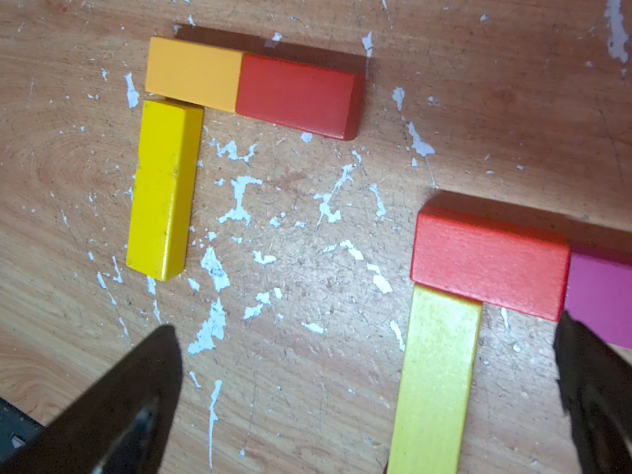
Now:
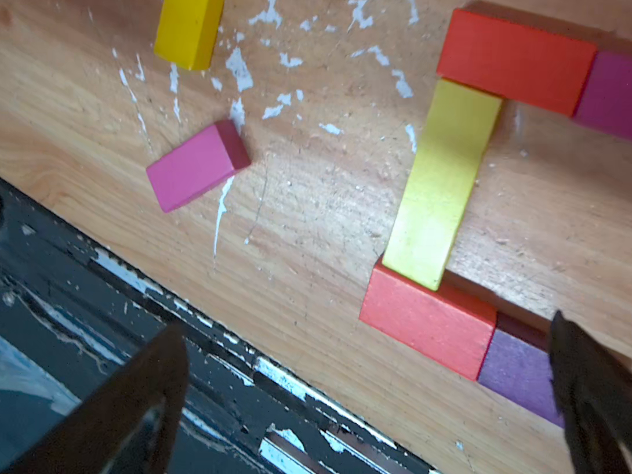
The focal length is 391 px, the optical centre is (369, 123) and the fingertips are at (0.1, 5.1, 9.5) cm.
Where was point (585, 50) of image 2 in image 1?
[558, 252]
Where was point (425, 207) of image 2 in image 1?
[421, 422]
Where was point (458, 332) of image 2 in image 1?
out of view
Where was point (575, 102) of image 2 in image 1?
[558, 305]
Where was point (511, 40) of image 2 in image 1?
[480, 242]
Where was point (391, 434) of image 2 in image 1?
out of view
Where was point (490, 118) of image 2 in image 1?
[474, 319]
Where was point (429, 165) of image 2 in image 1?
[420, 371]
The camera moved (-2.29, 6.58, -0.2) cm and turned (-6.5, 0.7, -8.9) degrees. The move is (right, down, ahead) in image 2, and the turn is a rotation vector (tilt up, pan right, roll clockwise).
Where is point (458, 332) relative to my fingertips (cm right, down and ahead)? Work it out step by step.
Same point in image 1: out of view, so can't triangulate
Depth by eye ≈ 18.1 cm
Right of the camera ≈ 4.2 cm
Down from the camera ≈ 9.0 cm
Offset = (right, down, depth) - fingertips = (4.2, 9.0, 18.1) - (0.1, 5.1, 9.5) = (4.1, 3.9, 8.6) cm
Between the fingers? no
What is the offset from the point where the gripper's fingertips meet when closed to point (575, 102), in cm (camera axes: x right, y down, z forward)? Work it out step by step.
Same point in image 1: (558, 305)
Lens distortion: small
Without the rotation = (558, 305) rotated by (6.5, -0.7, 8.9) degrees = (518, 278)
Shift in y = 278 - 102 = 176 px
Pixels from centre = 278 - 123 = 155 px
Depth = (focal length · move down - pixels from centre · move ahead) / shift = (391 · 6.58 - 155 · (-0.2)) / 176 = (2572.78 - (-31)) / 176 = 2603.78 / 176 = 14.8 cm
Right of the camera = (x - centre x) · depth / focal length = (575 - 369) · 14.8 / 391 = 7.8 cm
Down from the camera = (y - centre y) · depth / focal length = (102 - 123) · 14.8 / 391 = -0.8 cm
Offset = (right, down, depth) - fingertips = (7.8, -0.8, 14.8) - (0.1, 5.1, 9.5) = (7.7, -5.9, 5.3) cm
Between the fingers? no
